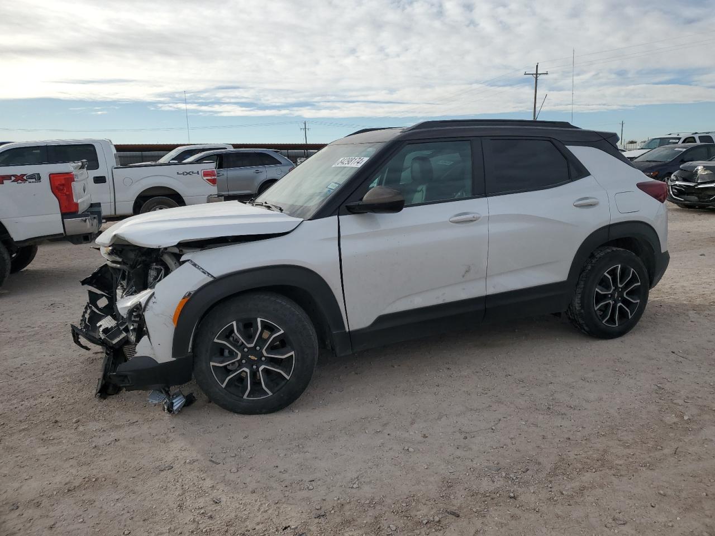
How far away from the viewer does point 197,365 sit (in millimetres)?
3633

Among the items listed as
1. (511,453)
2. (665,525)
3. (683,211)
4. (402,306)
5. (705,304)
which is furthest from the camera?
(683,211)

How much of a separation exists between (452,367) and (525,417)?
0.91 metres

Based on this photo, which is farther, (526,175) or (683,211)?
(683,211)

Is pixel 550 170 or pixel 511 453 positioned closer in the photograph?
pixel 511 453

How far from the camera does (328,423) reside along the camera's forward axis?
370 centimetres

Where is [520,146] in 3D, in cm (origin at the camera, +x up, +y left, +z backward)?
(96, -129, -459)

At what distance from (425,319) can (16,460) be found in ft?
8.80

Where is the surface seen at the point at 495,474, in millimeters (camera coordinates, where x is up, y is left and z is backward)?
(-1095, -734, -3090)

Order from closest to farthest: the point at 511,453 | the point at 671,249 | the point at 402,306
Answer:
the point at 511,453 → the point at 402,306 → the point at 671,249

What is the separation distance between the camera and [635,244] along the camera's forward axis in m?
5.04

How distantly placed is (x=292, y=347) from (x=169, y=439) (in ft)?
3.03

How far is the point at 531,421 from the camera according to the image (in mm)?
3637

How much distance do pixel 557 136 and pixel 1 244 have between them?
7016 millimetres

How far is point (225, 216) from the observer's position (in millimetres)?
3990

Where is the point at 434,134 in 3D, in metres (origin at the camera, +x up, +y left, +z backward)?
(0.99, -0.57, -4.32)

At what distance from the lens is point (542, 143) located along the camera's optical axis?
470 centimetres

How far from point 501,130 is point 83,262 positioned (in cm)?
779

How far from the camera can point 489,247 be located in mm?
4277

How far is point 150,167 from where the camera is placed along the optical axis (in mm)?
11844

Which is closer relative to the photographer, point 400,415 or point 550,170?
point 400,415

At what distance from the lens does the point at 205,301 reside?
139 inches

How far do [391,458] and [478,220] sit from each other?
1844mm
